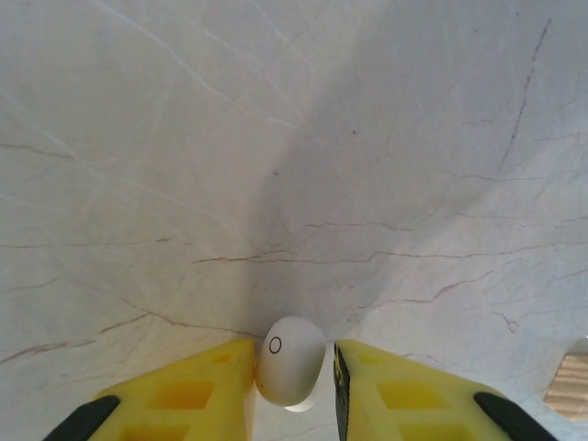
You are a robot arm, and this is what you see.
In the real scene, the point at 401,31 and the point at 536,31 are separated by 5.1 cm, point to point.
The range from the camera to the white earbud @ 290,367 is 8.7 cm.
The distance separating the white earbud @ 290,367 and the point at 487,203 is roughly 8.4 cm.
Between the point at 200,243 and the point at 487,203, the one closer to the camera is the point at 200,243.
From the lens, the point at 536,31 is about 10.6 cm away.
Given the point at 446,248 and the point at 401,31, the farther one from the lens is the point at 446,248.
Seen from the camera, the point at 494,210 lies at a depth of 12.2 cm.
